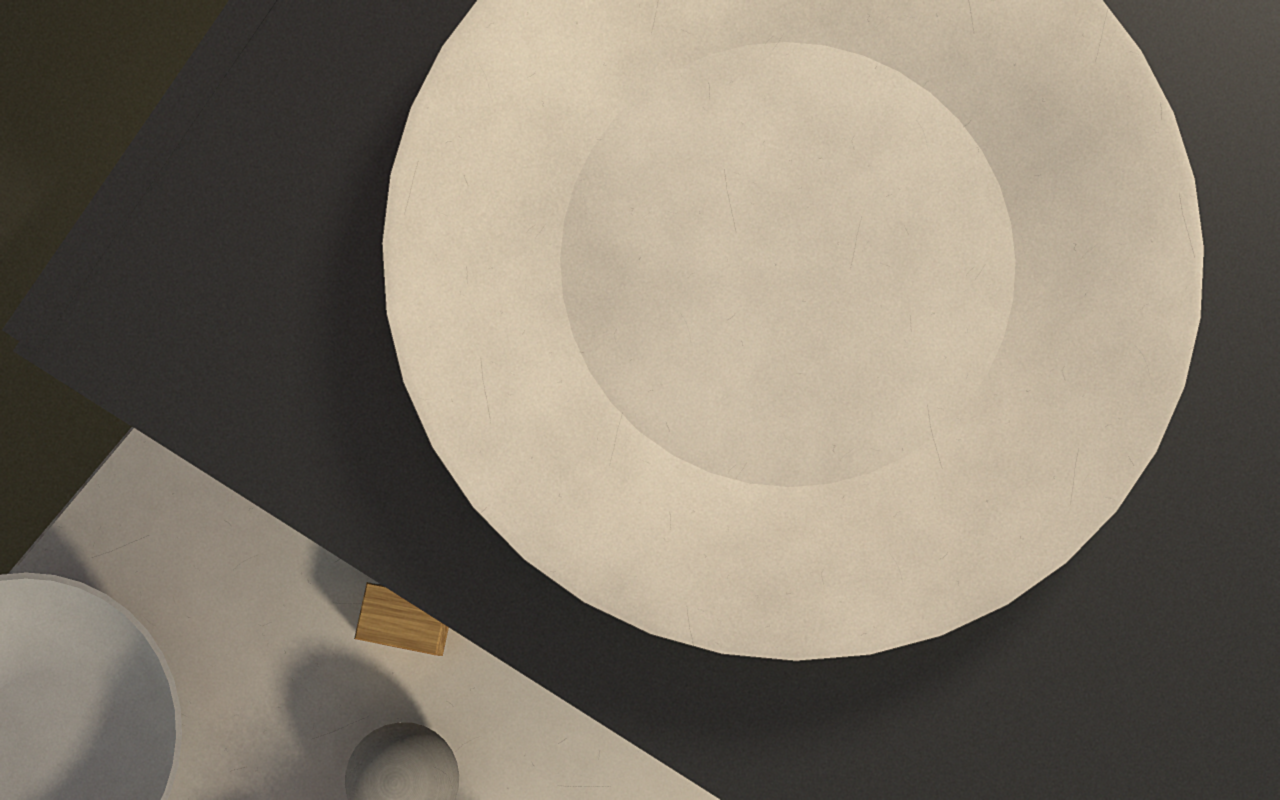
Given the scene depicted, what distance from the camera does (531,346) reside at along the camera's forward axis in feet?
1.72

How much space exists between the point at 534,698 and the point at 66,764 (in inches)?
9.56

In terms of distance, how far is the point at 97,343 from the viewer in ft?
1.75

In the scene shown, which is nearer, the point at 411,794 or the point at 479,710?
the point at 411,794

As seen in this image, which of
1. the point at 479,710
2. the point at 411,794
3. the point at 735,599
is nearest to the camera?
the point at 735,599

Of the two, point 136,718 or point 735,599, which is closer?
point 735,599

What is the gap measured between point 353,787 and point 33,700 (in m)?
0.18

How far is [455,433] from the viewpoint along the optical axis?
0.51 meters

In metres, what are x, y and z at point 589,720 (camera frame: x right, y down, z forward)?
(-0.026, 0.166, 0.921)

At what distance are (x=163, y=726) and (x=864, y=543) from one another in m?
0.51

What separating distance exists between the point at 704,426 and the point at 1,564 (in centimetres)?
105.6

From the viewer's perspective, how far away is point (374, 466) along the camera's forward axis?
1.728 feet

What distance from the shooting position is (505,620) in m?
0.52

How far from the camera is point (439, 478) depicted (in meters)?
0.53

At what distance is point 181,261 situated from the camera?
53.6cm

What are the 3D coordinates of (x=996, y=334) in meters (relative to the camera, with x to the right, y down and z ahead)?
(0.106, -0.020, 0.528)

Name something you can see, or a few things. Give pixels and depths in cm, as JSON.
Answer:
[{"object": "plate", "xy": [793, 301], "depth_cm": 53.0}]

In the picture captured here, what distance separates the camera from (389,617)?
35.33 inches
